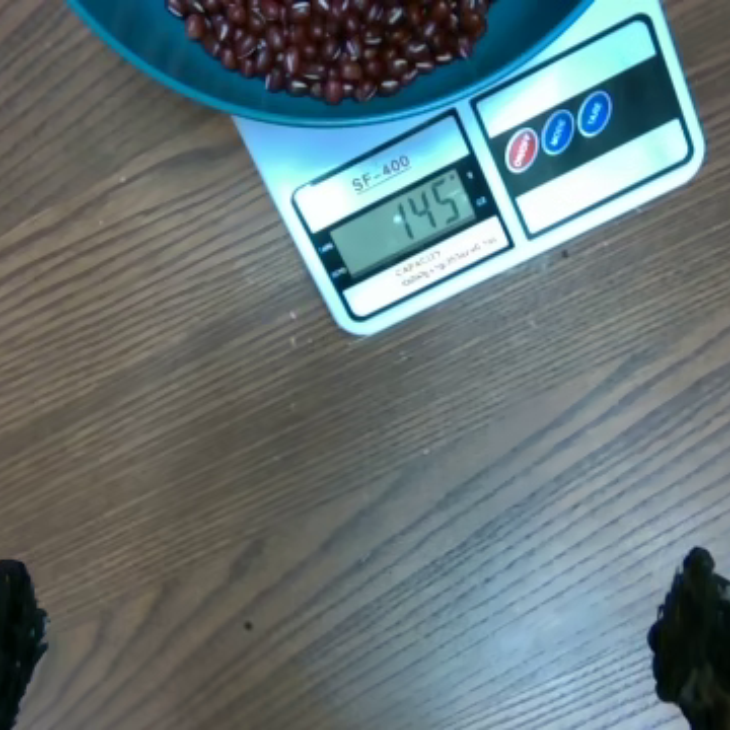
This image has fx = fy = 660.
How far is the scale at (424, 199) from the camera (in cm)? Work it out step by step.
Physical size ≈ 15.4 cm
Edge pixels: (291, 230), (689, 97)
Size in the image = √((689 - 291)² + (230 - 97)²) = 420 px
Distance from the camera = focal length · physical size / size in the image = 660 · 15.4 / 420 = 24.2 cm
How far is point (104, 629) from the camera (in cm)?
30.4
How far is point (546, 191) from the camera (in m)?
0.247
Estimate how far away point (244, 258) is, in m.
0.272
